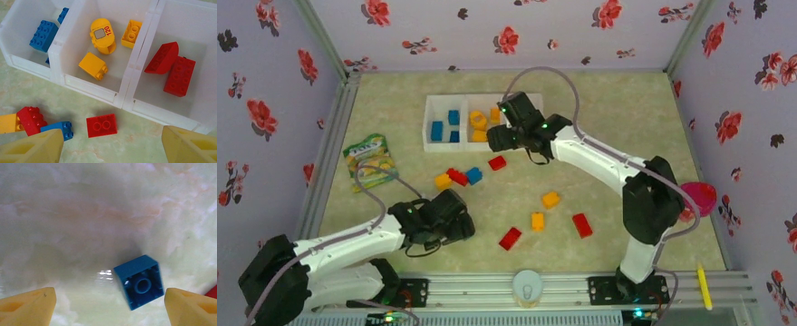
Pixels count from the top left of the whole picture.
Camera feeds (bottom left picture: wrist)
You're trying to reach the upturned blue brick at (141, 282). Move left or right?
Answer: Right
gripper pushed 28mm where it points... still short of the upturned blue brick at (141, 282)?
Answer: No
